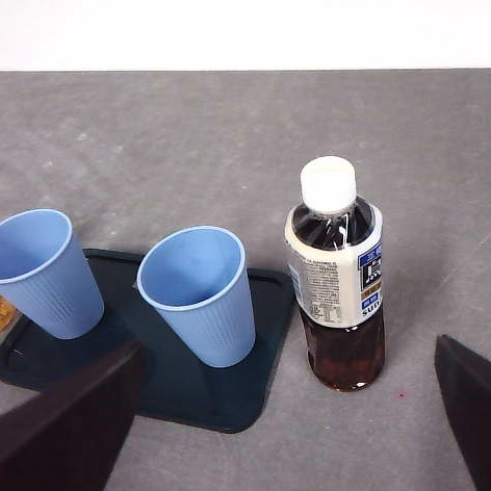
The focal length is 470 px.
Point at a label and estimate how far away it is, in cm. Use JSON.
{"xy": [336, 282], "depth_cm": 28.1}
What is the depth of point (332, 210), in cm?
26.0
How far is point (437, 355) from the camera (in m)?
0.122
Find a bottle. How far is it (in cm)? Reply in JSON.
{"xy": [334, 230], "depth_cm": 26.6}
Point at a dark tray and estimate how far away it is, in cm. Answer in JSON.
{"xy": [190, 392], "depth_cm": 39.7}
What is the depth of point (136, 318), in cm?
45.6
